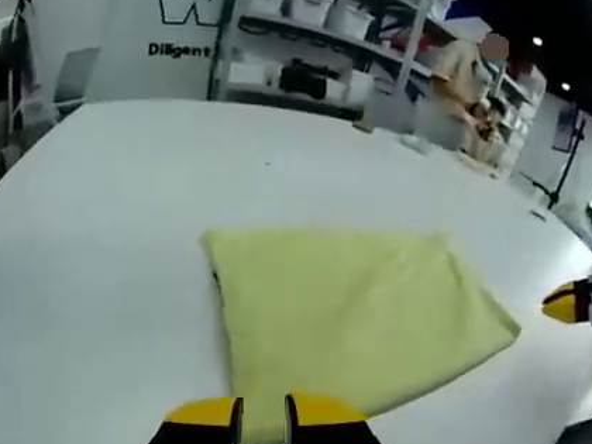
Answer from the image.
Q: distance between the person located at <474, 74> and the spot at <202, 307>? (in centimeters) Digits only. 176.6
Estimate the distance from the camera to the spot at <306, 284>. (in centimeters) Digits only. 28.4
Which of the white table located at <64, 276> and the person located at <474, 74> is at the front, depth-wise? white table
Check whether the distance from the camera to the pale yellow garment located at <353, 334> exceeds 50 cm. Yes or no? No.
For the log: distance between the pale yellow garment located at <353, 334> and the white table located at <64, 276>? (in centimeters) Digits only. 27.3
